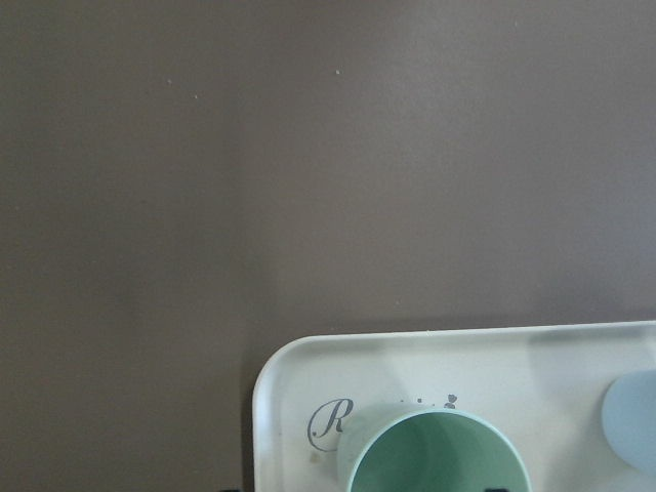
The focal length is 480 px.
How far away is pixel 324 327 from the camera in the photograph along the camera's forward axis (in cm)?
27.2

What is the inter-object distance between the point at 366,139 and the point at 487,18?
0.122 meters

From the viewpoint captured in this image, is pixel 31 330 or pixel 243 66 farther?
pixel 243 66

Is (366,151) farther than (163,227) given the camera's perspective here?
Yes

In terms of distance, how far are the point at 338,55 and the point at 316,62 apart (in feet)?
0.050

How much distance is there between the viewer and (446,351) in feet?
0.915

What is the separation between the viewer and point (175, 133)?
27.7cm

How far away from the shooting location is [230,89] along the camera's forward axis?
0.935 feet

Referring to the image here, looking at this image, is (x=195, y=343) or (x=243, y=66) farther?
(x=243, y=66)

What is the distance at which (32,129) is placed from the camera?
0.265m

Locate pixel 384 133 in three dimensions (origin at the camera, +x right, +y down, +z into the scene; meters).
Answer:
(0.035, -0.071, 0.295)

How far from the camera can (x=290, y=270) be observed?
0.274 meters

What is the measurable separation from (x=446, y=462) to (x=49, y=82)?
304 mm

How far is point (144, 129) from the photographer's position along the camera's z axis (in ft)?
0.900

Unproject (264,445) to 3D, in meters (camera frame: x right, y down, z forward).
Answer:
(-0.034, 0.105, 0.254)

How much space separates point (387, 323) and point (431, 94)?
147mm

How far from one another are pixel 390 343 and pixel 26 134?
9.27 inches

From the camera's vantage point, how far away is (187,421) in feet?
0.835

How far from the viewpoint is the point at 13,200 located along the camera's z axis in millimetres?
259

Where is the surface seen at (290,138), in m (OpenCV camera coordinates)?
(-0.023, -0.066, 0.286)

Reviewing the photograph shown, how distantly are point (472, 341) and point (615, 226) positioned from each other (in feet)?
0.413
